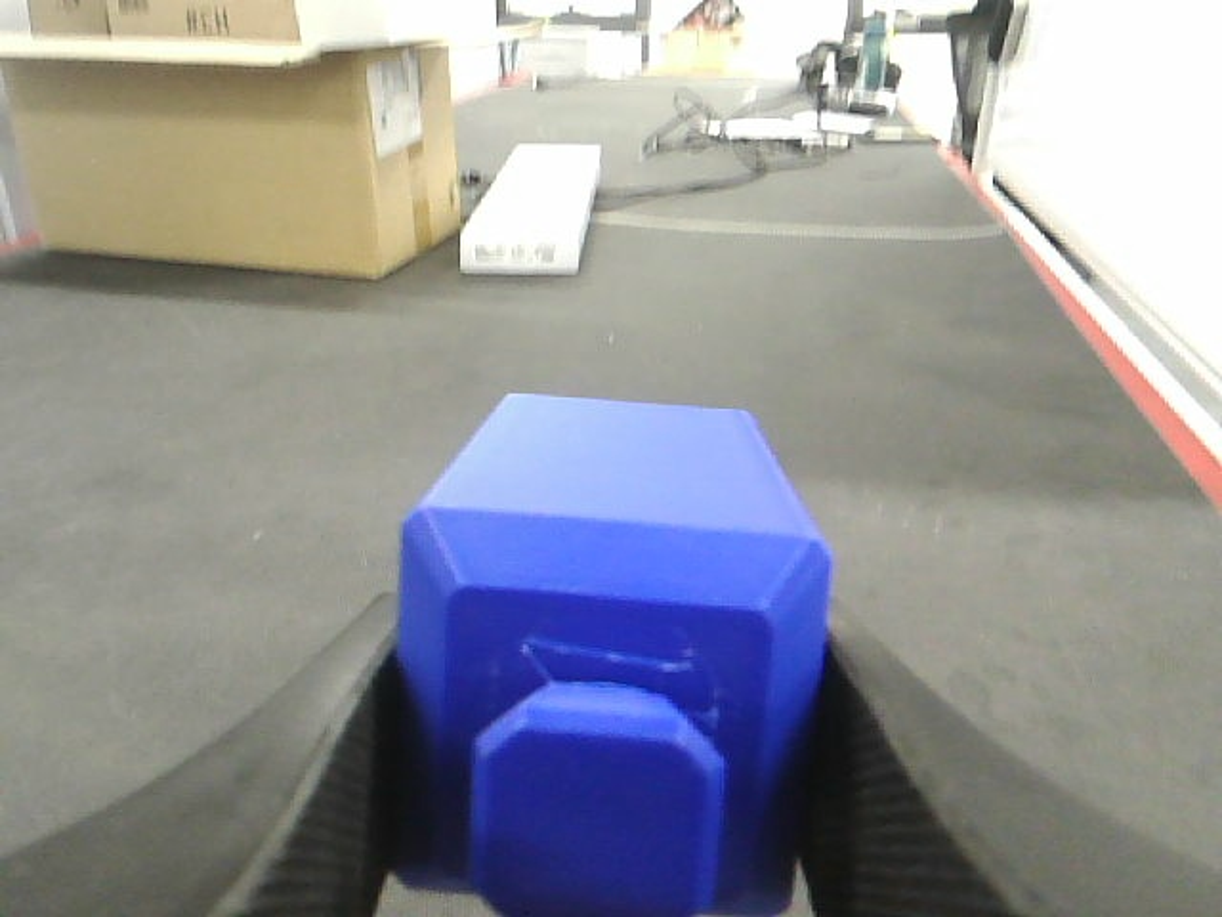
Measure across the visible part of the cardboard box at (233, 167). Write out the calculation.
Real span ≈ 50.8 cm
Edge pixels: (27, 175), (454, 159)
Apparent span = √((454 - 27)² + (175 - 159)²) = 427 px
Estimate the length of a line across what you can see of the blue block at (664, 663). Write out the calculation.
Real span ≈ 4.5 cm
Edge pixels: (400, 648), (817, 672)
Apparent span = √((817 - 400)² + (672 - 648)²) = 418 px
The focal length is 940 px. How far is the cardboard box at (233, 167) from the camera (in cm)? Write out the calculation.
Depth = focal length · real span / apparent span = 940 · 50.8 / 427 = 111.8 cm
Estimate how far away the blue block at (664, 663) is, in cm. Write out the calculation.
Depth = focal length · real span / apparent span = 940 · 4.5 / 418 = 10.1 cm
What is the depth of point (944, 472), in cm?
67.7
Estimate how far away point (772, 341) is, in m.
0.925
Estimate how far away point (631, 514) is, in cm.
10.5
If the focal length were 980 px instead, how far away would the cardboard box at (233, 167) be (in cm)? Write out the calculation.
Depth = focal length · real span / apparent span = 980 · 50.8 / 427 = 116.6 cm
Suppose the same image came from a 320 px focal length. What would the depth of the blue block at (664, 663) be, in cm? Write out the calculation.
Depth = focal length · real span / apparent span = 320 · 4.5 / 418 = 3.4 cm
